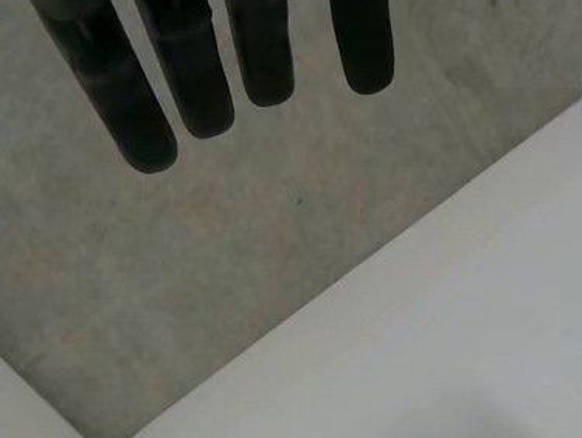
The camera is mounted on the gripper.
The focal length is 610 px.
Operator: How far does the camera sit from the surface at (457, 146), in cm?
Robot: ~70.1 cm
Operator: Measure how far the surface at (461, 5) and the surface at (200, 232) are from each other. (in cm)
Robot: ~38.4 cm
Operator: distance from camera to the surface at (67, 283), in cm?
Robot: ~68.7 cm
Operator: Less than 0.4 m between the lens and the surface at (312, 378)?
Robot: no
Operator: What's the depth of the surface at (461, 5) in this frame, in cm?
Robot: ~67.5 cm
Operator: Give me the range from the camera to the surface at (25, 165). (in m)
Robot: ~0.663 m
